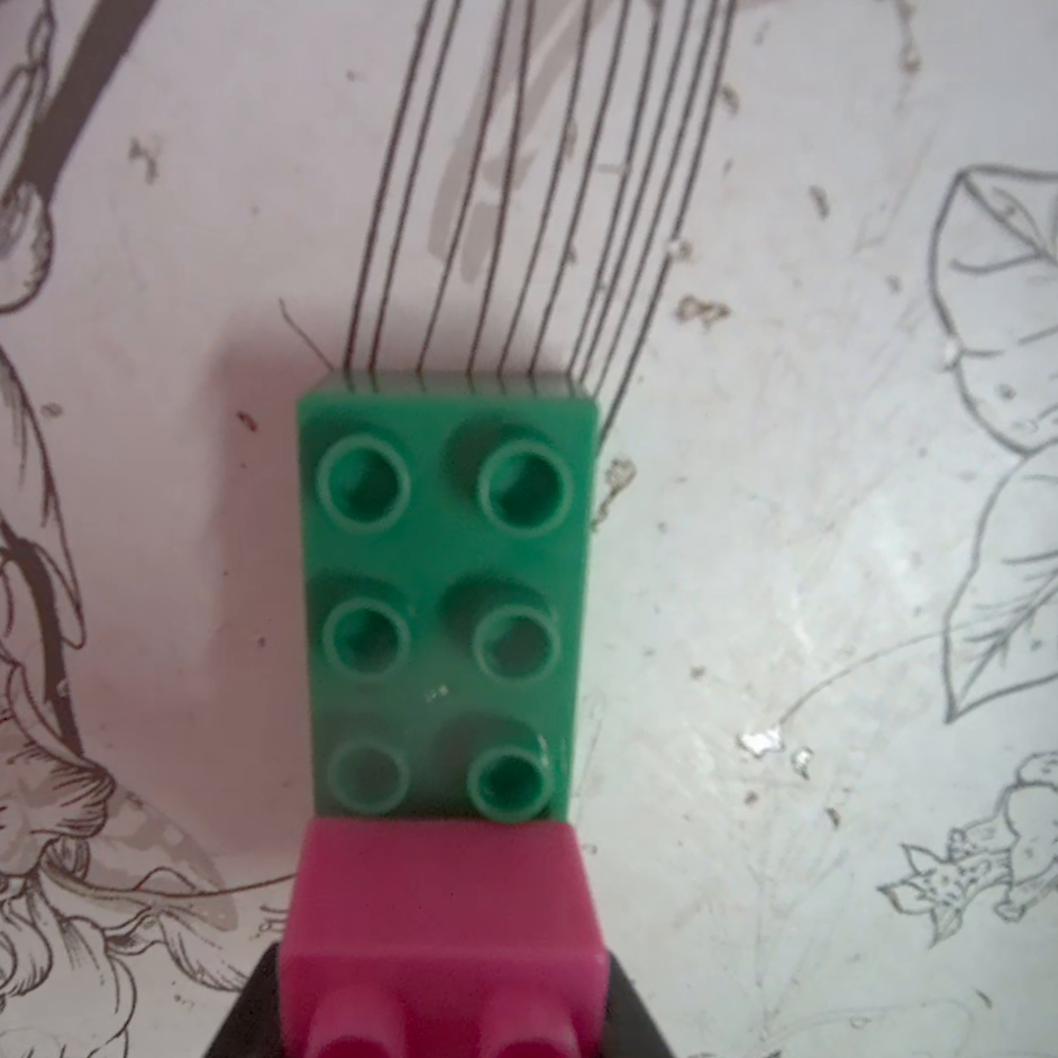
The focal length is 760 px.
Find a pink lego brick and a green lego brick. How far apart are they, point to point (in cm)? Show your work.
Pink lego brick: at (444, 944), depth ≈ 7.3 cm
Green lego brick: at (444, 471), depth ≈ 7.9 cm
Offset in the image plane ≈ 4.4 cm
Depth offset = 7.9 - 7.3 = 0.6 cm
Distance = √(offset in the image plane² + depth offset²) = √(4.4² + 0.6²) = 4.4 cm
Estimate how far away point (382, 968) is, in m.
0.072
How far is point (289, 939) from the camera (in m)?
0.074
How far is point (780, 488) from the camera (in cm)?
9.7
